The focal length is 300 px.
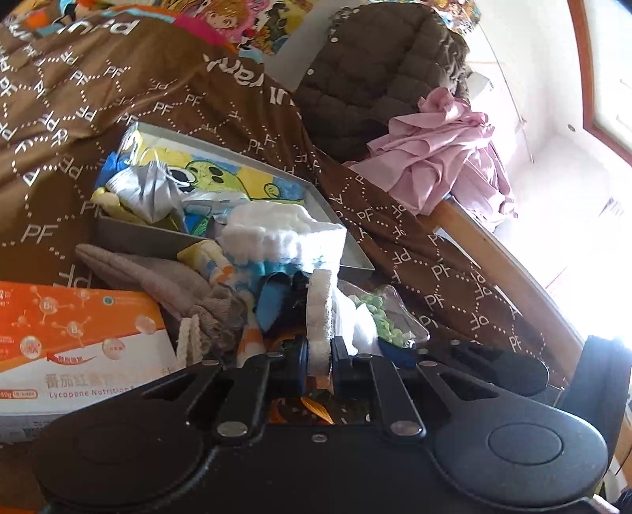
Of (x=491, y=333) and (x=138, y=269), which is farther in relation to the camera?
(x=491, y=333)

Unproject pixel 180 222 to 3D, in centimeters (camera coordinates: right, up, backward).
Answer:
(-13.6, 5.0, -26.4)

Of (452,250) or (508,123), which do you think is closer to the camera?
(452,250)

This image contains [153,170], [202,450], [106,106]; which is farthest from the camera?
[106,106]

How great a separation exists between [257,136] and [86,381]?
1.808ft

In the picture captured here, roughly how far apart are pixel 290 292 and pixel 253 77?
619 millimetres

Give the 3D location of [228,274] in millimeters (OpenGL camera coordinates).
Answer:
(-70, -1, -217)

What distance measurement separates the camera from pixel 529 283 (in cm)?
49.1

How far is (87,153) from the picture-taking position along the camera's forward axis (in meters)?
0.268

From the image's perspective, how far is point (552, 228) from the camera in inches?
84.01

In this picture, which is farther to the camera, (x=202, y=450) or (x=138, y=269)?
(x=138, y=269)

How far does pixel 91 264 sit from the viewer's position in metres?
0.173

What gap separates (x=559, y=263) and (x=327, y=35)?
2.577m

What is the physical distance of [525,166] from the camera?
93.63 inches

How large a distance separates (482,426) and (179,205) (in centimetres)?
28.8

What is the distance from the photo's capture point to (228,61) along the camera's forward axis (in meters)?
0.521

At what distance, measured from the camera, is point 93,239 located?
0.699 ft

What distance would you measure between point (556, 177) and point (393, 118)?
268.7 cm

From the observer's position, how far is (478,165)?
64.9cm

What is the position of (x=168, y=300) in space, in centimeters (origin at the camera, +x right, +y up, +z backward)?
(-9.7, -1.7, -17.1)

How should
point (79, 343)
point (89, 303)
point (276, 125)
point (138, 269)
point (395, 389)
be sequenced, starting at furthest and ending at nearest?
point (276, 125) → point (138, 269) → point (89, 303) → point (79, 343) → point (395, 389)

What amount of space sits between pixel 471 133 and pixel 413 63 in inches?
10.81

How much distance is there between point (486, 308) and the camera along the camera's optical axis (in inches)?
16.97
